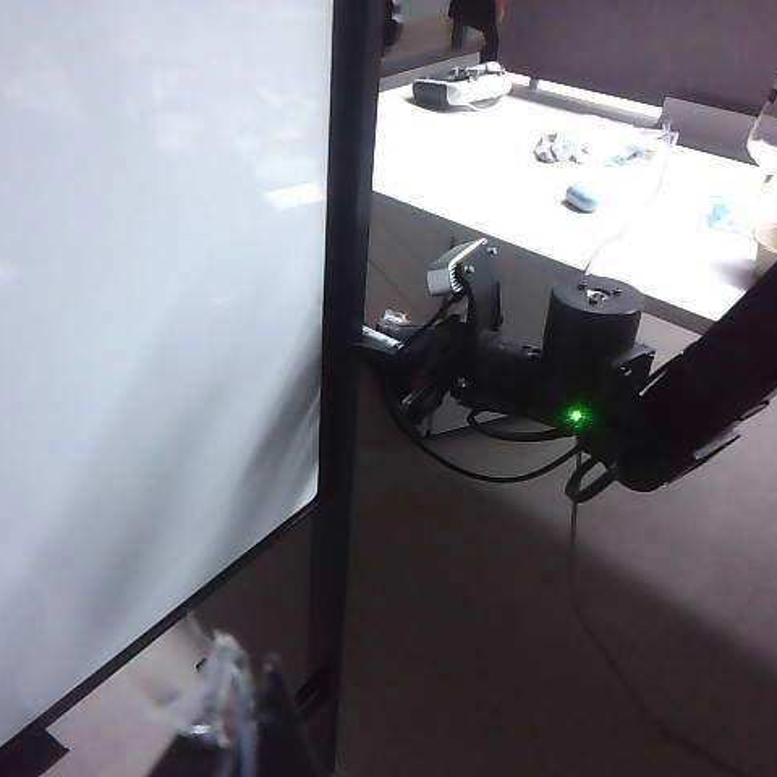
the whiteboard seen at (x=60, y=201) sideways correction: 12.9 centimeters to the left
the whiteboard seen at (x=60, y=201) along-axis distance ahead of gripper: 31.7 centimeters
